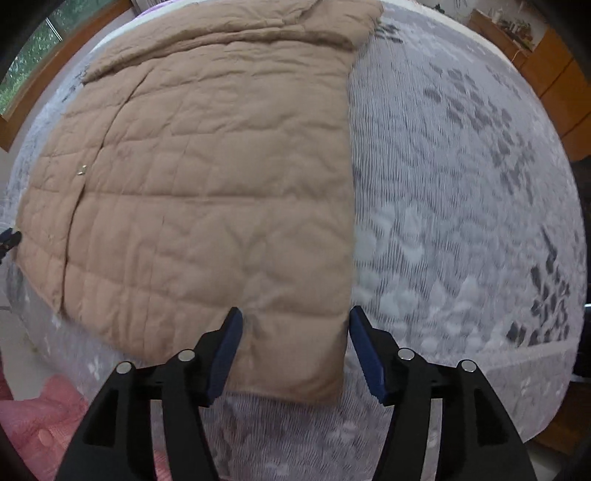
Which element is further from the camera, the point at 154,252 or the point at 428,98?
the point at 428,98

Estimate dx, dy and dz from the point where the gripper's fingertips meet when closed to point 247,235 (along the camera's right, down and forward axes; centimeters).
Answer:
(-3.0, -4.6, 0.1)

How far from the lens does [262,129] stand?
0.14 meters

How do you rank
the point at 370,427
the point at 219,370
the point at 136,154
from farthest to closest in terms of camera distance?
the point at 136,154 → the point at 370,427 → the point at 219,370

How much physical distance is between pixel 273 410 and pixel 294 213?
0.13 m

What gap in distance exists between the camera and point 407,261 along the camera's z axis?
0.14 metres

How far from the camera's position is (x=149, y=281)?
0.13 metres

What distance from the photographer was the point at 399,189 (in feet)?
0.49

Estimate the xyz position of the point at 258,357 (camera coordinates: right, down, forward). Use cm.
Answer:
(-2.2, 6.1, 12.1)

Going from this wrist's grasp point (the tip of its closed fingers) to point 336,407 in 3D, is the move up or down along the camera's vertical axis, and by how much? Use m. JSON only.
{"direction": "down", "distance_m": 0.070}

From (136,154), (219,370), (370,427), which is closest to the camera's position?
(219,370)

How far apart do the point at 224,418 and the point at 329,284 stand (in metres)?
0.12

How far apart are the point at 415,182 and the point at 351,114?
7.7 cm

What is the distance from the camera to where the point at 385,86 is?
168 mm

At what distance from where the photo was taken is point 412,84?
16.9cm

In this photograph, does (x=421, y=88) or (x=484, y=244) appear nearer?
(x=484, y=244)

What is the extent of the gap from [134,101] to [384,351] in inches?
12.64

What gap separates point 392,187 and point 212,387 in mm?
162

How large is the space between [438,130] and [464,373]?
0.20 meters

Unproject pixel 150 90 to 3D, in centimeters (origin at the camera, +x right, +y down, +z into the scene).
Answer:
(-16.7, -18.5, 16.8)

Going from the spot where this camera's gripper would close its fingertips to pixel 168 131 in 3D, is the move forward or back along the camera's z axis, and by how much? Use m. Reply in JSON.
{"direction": "forward", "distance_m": 0.022}

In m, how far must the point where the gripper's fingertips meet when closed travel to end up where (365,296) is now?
0.05

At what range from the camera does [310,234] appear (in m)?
0.13

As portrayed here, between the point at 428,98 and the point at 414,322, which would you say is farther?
the point at 428,98

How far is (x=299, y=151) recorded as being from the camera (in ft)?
0.46

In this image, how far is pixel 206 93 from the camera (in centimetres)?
15.8

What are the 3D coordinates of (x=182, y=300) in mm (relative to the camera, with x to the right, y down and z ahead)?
(-71, 30, 126)
